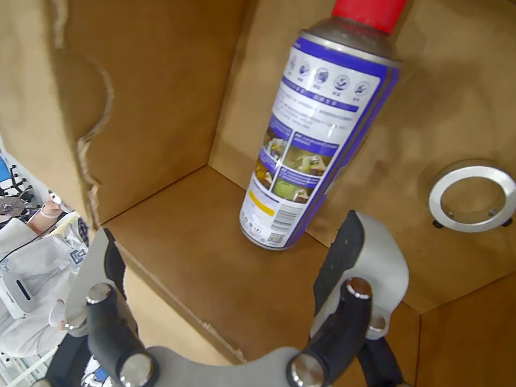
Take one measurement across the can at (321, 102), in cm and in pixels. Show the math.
True span ~ 6.1 cm
Opposite edges: (281, 79), (368, 129)
Apparent span = sqrt((368 - 281)**2 + (129 - 79)**2) = 100 px
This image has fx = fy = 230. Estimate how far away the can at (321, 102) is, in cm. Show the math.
Distance = focal length * true span / apparent span = 230 * 6.1 / 100 = 14.0 cm
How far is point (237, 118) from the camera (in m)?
0.230
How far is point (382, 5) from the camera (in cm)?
9.7
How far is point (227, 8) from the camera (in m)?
0.156
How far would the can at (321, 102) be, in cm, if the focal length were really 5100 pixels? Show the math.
Distance = focal length * true span / apparent span = 5100 * 6.1 / 100 = 311.1 cm
